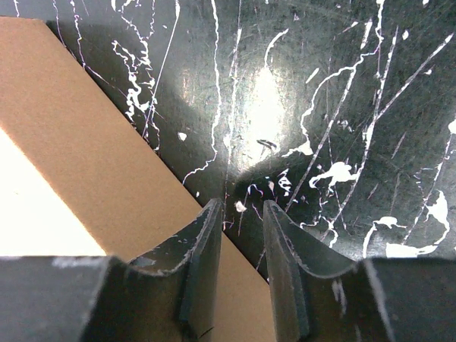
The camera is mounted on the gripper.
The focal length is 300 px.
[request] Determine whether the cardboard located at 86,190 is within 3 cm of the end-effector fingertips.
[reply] No.
